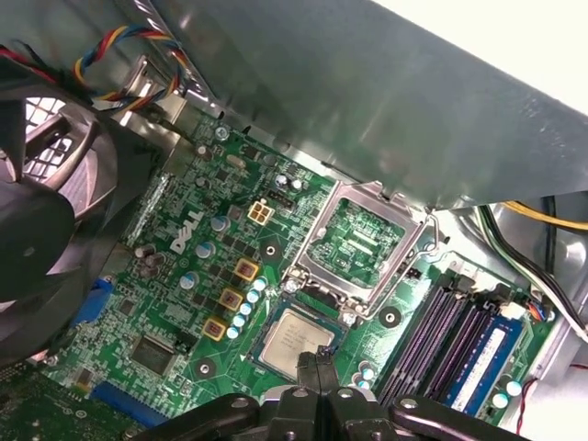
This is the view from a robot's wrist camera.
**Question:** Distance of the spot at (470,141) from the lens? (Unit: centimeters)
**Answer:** 9.0 cm

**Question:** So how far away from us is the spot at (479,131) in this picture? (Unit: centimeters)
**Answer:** 8.4 cm

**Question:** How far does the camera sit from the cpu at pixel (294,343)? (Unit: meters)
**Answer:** 0.195 m

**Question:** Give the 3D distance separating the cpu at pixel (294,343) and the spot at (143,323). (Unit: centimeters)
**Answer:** 8.5 cm

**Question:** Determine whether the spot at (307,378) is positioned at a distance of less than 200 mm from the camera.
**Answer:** Yes

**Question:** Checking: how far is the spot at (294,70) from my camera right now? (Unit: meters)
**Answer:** 0.107 m

